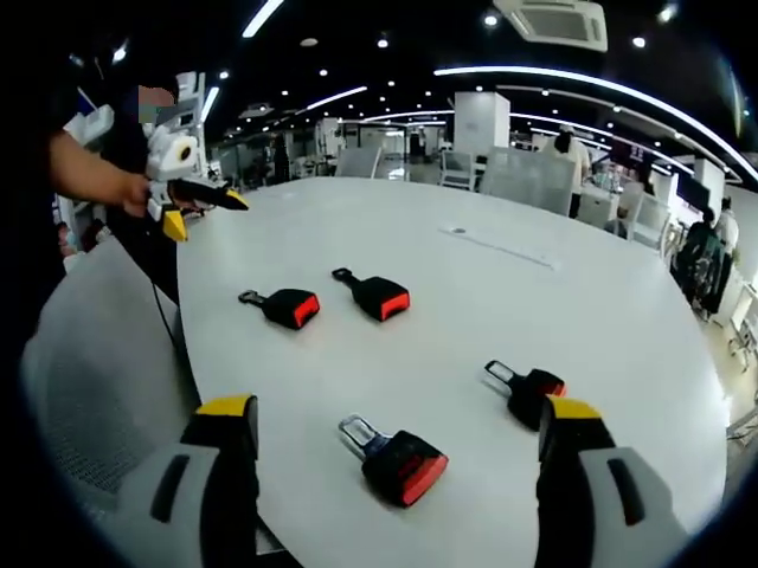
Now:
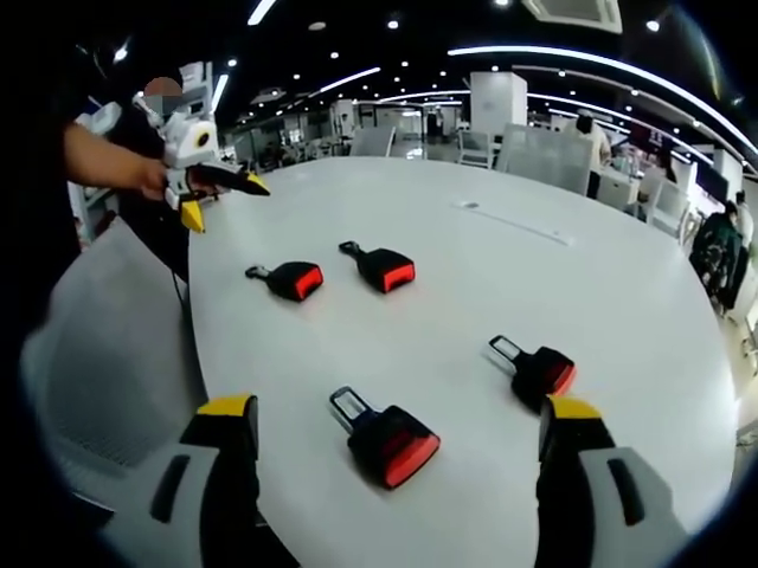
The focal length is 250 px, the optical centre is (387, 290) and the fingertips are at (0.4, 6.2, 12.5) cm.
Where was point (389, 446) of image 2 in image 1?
[403, 468]
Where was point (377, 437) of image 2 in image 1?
[389, 460]
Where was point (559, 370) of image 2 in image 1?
[550, 390]
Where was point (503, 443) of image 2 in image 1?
[503, 460]
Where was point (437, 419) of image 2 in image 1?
[443, 440]
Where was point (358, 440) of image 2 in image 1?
[370, 465]
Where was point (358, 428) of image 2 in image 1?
[369, 454]
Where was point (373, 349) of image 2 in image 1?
[374, 377]
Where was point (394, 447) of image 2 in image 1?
[408, 469]
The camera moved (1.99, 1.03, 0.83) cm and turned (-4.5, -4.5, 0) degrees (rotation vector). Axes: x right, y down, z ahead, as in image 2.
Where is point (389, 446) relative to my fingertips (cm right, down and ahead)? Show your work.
Match in image 1: (403, 468)
Lens distortion: noticeable, but triangulation still works here
With the camera's turn undone = (403, 468) rotated by (4.5, 4.5, 0) degrees = (422, 441)
Parallax in x = 422 − 389 = 33 px
Pixels from centre = 422 − 387 = 35 px
Depth = (focal length × move right − pixels from centre × move ahead) ÷ parallax = (250 × 1.99 − 35 × 0.83) ÷ 33 = (497.5 − 29.05) ÷ 33 = 468.45 ÷ 33 = 14.2 cm
Right of the camera ≈ 0.1 cm
Down from the camera ≈ 10.3 cm
From the fingertips = (right, down, depth) − fingertips = (0.1, 10.3, 14.2) − (0.4, 6.2, 12.5) = (-0.3, 4.1, 1.7) cm
Would closing now pinch that exact spot? no
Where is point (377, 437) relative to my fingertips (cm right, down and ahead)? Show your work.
Match in image 1: (389, 460)
Lens distortion: too large to triangulate
Estimated depth ≈ 13.9 cm
Right of the camera ≈ -0.7 cm
Down from the camera ≈ 9.3 cm
From the fingertips = (right, down, depth) − fingertips = (-0.7, 9.3, 13.9) − (0.4, 6.2, 12.5) = (-1.1, 3.1, 1.4) cm
Would closing now pinch that exact spot? no
